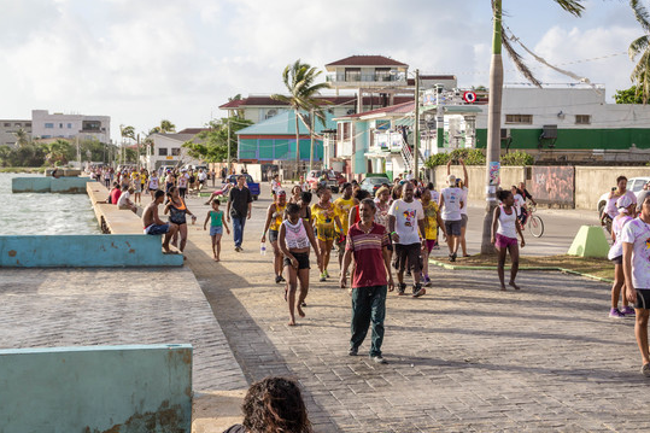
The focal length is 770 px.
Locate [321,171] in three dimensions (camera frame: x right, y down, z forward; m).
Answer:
(-0.26, -3.21, 55.39)

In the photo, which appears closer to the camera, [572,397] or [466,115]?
[572,397]

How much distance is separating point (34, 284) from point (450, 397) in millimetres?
8059

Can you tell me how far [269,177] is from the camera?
75.0m

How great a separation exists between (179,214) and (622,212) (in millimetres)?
8152

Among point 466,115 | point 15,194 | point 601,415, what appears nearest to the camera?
point 601,415

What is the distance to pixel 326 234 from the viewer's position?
12.7m

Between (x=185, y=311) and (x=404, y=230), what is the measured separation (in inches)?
134

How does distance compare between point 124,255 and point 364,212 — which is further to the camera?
point 124,255

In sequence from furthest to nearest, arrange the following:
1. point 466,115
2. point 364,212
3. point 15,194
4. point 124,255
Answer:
point 15,194, point 466,115, point 124,255, point 364,212

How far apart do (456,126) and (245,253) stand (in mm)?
33250

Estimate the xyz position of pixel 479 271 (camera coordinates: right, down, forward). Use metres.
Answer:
(2.82, 1.01, 14.07)

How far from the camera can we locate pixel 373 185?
42377 mm

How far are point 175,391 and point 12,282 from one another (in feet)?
26.2

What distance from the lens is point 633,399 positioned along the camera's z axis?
6.47 metres

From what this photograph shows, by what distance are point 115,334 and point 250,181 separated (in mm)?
33150

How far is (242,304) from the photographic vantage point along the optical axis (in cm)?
1099

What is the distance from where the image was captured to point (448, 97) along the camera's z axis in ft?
160

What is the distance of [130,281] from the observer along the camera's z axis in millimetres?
12577

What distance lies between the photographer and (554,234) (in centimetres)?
2232

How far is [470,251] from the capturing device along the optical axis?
1745 centimetres

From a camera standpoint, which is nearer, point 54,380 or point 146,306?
point 54,380

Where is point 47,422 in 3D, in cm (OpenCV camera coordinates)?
(-183, 136, 511)
